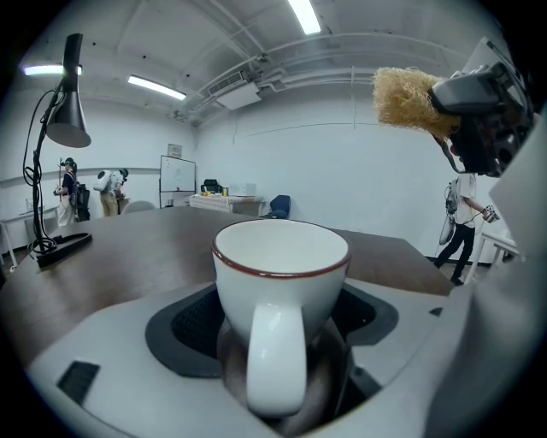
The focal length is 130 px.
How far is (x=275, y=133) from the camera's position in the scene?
226.7 centimetres

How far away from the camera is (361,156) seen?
1.69m

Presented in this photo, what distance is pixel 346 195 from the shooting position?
1.89 metres

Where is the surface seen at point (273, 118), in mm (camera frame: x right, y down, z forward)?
(-31, -2000, 2240)

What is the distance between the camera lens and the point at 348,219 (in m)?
1.93

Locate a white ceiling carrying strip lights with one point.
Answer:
[303, 15]

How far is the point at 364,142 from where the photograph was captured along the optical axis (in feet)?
5.34

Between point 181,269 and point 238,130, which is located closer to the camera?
point 181,269

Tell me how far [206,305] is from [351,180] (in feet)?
7.40

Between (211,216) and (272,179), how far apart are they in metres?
2.06

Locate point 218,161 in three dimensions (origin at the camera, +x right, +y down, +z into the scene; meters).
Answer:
(-1.461, -1.459, 3.051)

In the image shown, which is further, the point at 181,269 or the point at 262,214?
the point at 262,214

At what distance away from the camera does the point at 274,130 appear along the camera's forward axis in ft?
7.43

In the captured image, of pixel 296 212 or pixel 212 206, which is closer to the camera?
pixel 212 206

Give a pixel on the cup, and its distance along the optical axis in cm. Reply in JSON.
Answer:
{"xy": [279, 291], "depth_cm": 5.0}

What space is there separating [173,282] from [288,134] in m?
2.62

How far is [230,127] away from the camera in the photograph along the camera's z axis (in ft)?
9.03

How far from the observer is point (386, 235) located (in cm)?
167.9

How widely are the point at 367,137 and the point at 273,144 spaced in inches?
66.38
